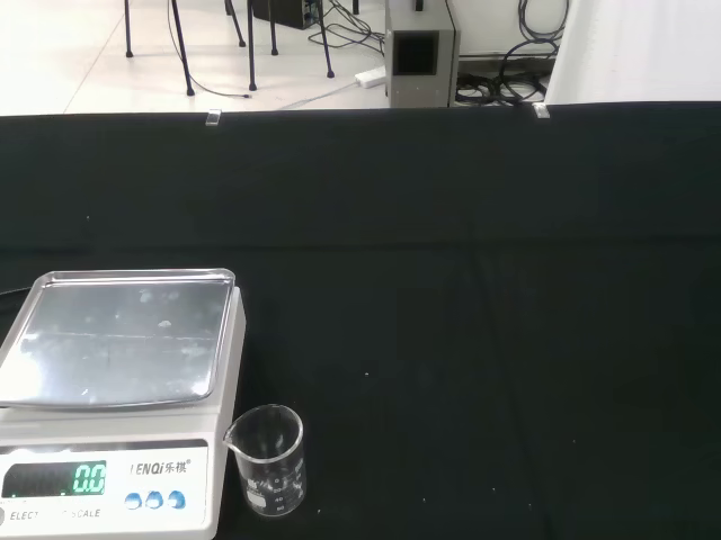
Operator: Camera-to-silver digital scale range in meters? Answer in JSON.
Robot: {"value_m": 0.548}
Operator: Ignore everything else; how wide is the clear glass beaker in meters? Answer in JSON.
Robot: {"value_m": 0.049}
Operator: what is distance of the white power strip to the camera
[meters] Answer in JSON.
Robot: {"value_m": 2.568}
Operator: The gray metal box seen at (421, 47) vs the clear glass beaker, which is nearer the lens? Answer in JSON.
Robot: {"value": "clear glass beaker"}
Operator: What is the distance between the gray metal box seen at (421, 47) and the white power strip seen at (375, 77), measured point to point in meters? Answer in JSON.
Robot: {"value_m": 0.469}
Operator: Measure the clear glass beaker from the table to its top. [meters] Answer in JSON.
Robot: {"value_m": 0.073}
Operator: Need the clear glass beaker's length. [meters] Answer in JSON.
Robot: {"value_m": 0.085}
